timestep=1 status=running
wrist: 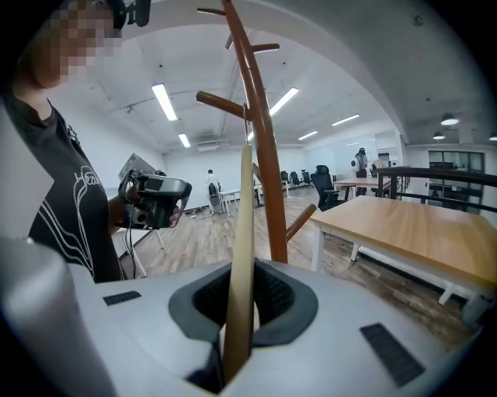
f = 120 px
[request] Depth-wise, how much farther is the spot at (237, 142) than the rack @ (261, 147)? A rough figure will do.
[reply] Approx. 4.9 meters
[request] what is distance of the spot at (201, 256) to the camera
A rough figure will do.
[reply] Approx. 1.6 meters
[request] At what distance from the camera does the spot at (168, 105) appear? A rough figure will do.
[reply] Approx. 1.6 meters
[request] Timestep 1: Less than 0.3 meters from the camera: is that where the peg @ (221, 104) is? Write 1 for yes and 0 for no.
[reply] 1
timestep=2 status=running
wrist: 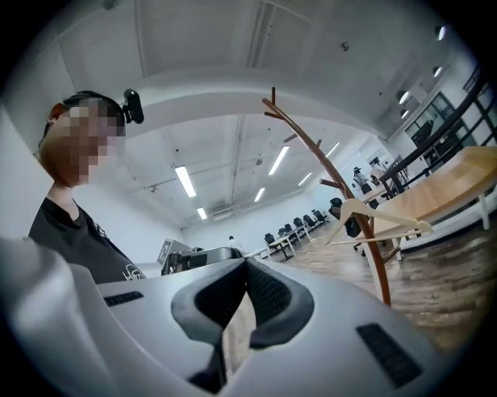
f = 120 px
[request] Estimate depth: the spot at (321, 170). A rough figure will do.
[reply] Approx. 5.4 meters
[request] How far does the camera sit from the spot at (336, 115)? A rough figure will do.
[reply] Approx. 1.4 meters
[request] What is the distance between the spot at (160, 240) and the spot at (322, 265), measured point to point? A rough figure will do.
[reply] Approx. 4.2 meters
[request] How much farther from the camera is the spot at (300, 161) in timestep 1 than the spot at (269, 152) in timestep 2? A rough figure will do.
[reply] 1.9 meters
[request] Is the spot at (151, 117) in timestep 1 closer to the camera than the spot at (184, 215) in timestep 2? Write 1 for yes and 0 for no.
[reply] 1
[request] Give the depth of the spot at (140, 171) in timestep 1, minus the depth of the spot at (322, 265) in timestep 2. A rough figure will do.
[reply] -1.7 meters
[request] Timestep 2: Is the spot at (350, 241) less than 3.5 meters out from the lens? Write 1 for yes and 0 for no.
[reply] 1
